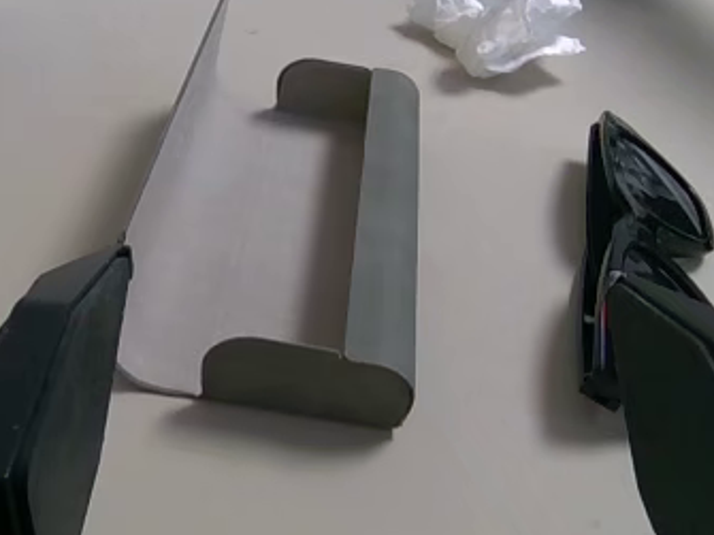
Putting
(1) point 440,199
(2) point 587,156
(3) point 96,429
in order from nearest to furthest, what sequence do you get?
(3) point 96,429
(1) point 440,199
(2) point 587,156

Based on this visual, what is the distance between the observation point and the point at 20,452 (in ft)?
0.255

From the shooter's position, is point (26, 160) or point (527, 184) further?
point (527, 184)

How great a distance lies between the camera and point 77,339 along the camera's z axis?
0.097m

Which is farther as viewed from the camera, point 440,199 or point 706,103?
point 706,103

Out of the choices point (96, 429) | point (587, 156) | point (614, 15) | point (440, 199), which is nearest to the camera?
point (96, 429)

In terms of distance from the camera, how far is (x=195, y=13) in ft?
1.301

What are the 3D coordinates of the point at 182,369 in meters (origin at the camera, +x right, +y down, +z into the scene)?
(-0.051, 0.030, 0.243)

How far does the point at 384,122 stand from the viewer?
307 millimetres

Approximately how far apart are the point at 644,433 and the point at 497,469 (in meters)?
0.130

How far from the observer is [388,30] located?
0.415 metres

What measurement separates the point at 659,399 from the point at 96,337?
0.073m

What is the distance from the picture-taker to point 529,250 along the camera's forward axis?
1.021 ft

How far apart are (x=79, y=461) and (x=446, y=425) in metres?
0.162

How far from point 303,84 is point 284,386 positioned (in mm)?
151

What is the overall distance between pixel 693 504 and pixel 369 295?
147 millimetres

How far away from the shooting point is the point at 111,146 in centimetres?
31.2

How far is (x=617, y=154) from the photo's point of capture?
12.96 inches

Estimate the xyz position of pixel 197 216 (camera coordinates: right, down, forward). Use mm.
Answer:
(-57, -18, 292)

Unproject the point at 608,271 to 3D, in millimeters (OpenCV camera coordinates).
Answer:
(81, 1, 278)

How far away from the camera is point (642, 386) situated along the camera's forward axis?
0.115 m

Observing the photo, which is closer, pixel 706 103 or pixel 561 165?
pixel 561 165

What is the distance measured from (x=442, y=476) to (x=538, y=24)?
232 mm
